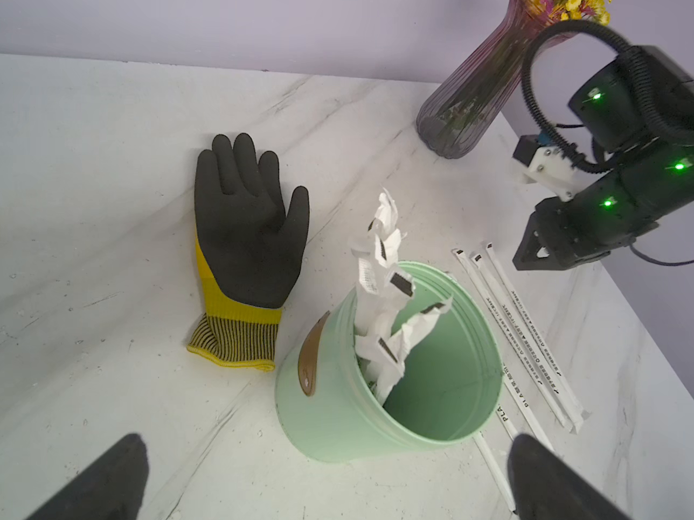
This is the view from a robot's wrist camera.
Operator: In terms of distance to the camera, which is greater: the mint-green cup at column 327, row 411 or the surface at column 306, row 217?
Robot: surface at column 306, row 217
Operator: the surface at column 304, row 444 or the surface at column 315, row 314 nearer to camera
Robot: surface at column 304, row 444
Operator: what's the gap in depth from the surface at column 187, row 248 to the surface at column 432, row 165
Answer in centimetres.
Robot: 22.4
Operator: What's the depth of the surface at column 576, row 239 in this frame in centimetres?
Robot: 37.3
